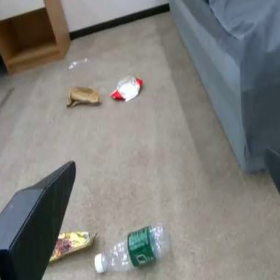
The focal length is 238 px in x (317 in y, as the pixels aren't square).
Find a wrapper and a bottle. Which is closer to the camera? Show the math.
Wrapper: at (69, 244), depth ≈ 62.8 cm
Bottle: at (134, 248), depth ≈ 52.6 cm
Comparison: 52.6 < 62.8
Closer: bottle
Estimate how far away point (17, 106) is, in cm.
128.5
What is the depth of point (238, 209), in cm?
61.1
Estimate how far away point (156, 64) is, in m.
1.293
